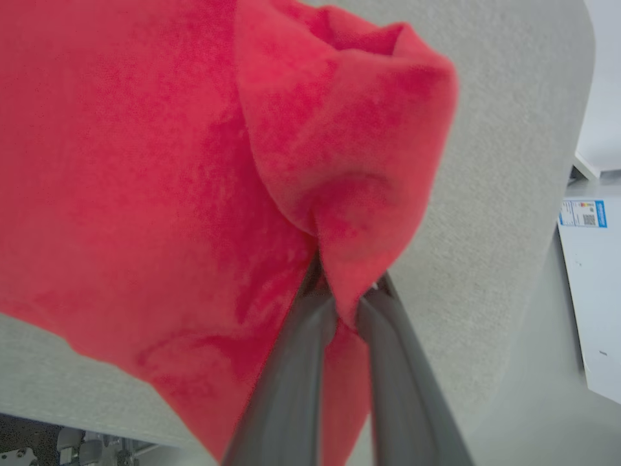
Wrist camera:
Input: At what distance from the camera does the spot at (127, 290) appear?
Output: That's 14.4 centimetres.
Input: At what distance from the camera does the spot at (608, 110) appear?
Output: That's 55.7 centimetres.
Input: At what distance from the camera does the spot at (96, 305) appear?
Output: That's 14.2 centimetres.
